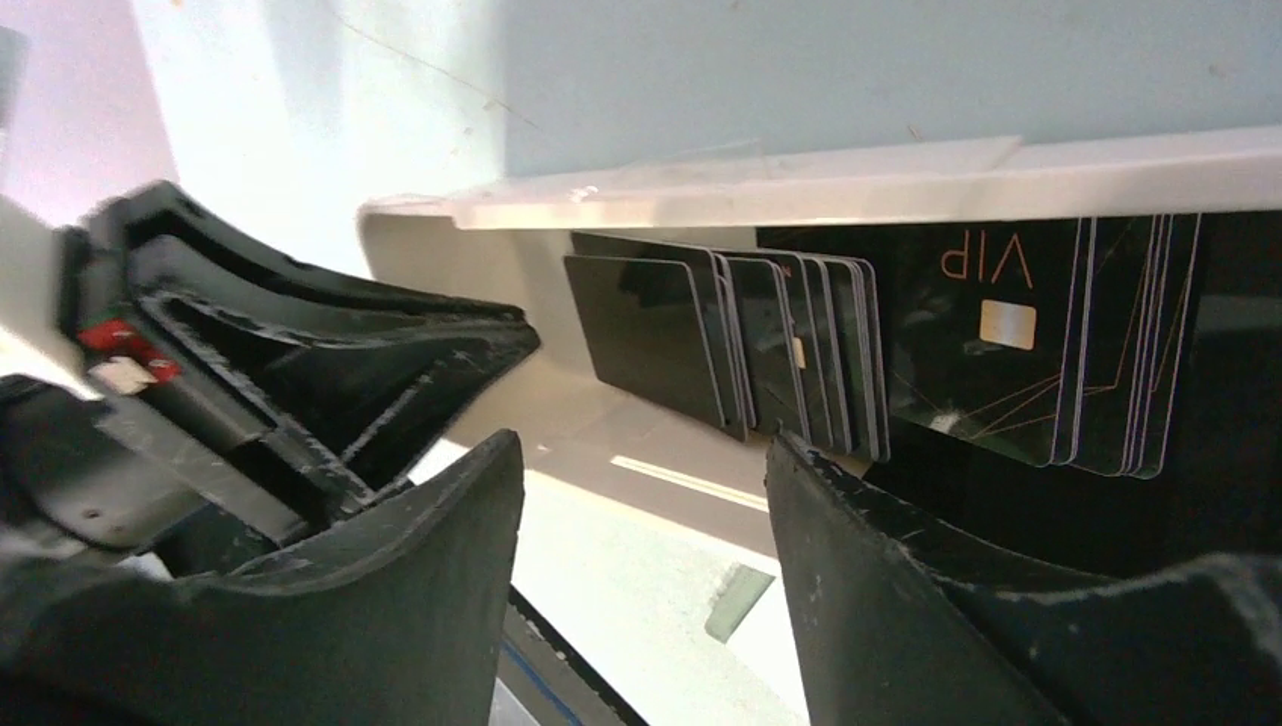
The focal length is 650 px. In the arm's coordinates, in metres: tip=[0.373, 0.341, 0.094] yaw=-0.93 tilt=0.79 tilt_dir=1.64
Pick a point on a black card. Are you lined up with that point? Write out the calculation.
Black card: at (634, 294)
Going straight down, the gripper lands at: (758, 362)
Gap right in the image ≈ -0.057 m
Gap up in the image ≈ 0.002 m
Image right, in the arm's axes = (cos(yaw), sin(yaw)) = (cos(-0.93), sin(-0.93)) = (0.598, -0.802)
Image up, in the arm's axes = (-sin(yaw), cos(yaw)) = (0.802, 0.598)
Move = gap right × image right + gap up × image up = -0.057 × (0.598, -0.802) + 0.002 × (0.802, 0.598) = (-0.032, 0.047) m
New position = tip + move = (0.373, 0.341) + (-0.032, 0.047) = (0.341, 0.388) m
Distance to move = √((-0.032)² + 0.047²) = 0.057 m
Lined up (within 0.02 m)? 0.057 ≥ 0.02, so no
